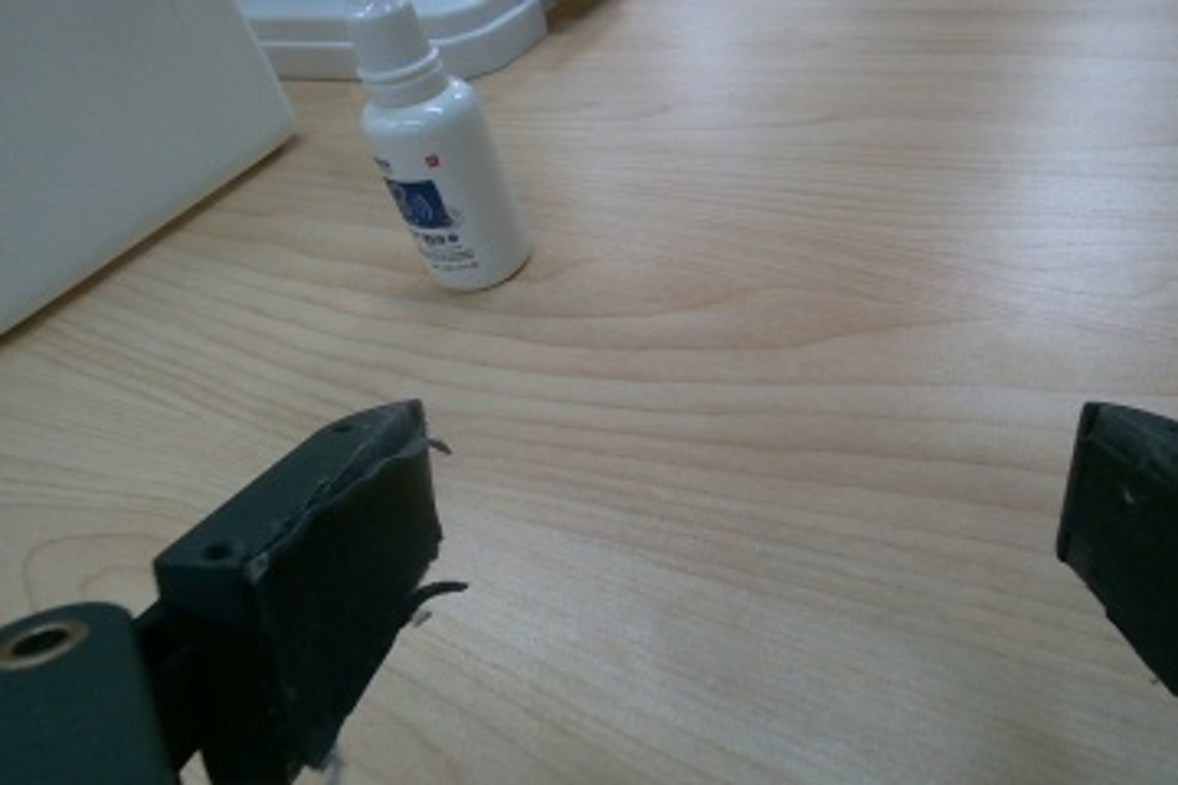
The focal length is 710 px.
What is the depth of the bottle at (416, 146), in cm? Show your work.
Physical size ≈ 2.9 cm
Edges: (374, 161), (486, 123)
Size in pixels = √((486 - 374)² + (161 - 123)²) = 118 px
Distance = focal length · physical size / size in pixels = 710 · 2.9 / 118 = 17.4 cm
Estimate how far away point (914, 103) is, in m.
0.245
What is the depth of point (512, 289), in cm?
20.2
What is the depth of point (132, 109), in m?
0.236
